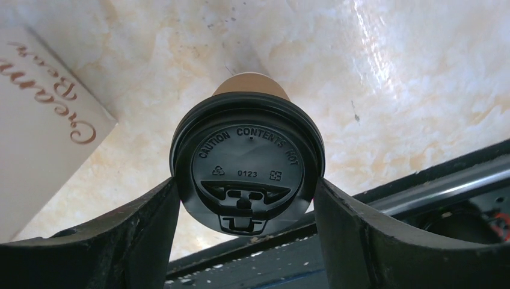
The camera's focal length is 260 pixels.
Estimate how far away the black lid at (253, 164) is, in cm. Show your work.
Real size ≈ 8.1 cm
Endpoints: (170, 164), (323, 164)
Apparent size = 323 - 170 = 153 px
Depth = focal length · real size / apparent size = 260 · 8.1 / 153 = 13.8 cm
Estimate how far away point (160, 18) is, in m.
0.220
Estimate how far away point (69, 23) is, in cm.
22.9
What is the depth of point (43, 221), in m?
0.361
